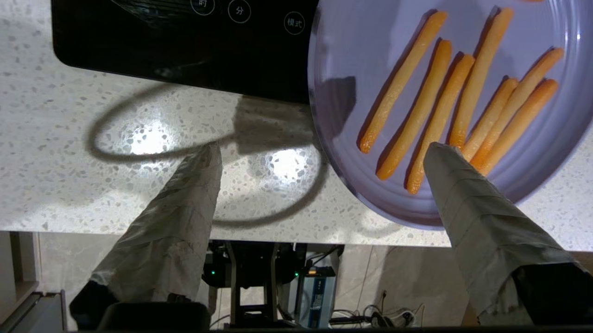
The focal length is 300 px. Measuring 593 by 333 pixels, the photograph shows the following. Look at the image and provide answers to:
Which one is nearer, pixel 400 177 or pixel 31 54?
pixel 31 54

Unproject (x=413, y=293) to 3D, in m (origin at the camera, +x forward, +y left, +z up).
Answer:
(1.301, -0.503, -0.531)

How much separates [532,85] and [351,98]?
0.417 ft

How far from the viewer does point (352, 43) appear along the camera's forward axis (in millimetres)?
175

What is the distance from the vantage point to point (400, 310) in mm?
1327

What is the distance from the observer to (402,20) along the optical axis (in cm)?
17.7

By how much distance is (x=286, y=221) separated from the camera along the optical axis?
0.699 feet

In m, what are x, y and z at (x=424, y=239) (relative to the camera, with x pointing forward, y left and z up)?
(0.242, -0.103, -0.055)

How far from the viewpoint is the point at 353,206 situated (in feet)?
0.723

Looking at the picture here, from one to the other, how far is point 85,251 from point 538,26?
1270mm

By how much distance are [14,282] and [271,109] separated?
1.250 metres

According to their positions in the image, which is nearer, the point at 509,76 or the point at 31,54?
the point at 31,54

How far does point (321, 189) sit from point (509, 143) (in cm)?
13.6

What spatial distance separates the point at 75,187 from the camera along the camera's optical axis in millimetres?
177

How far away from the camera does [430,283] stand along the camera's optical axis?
129.7cm

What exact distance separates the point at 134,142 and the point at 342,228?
5.91 inches

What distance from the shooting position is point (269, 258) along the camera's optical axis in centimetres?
85.5

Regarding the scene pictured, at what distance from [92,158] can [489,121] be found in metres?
0.255

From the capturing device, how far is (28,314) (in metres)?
0.946

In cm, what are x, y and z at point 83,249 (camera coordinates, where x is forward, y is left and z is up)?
(102.1, 73.1, -26.6)
